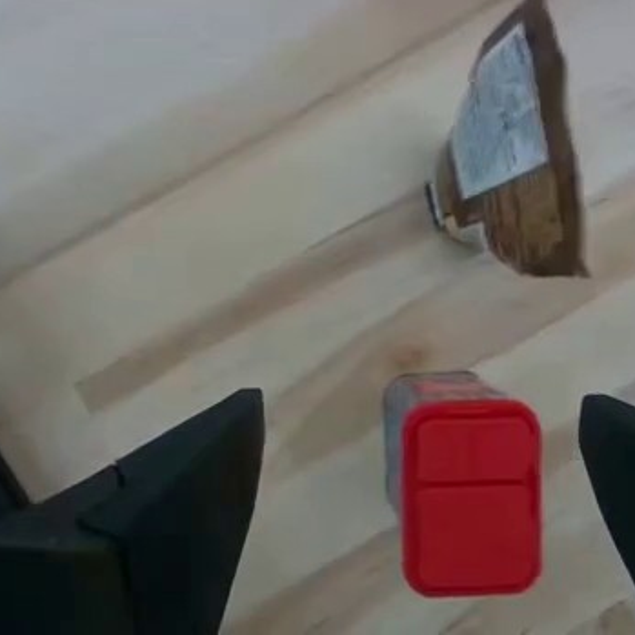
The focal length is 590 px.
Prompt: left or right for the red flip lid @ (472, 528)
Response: Right

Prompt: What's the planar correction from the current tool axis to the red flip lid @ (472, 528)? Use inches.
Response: 0.9 in right; 3.2 in down

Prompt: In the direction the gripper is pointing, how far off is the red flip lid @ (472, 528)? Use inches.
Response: ~2.6 in

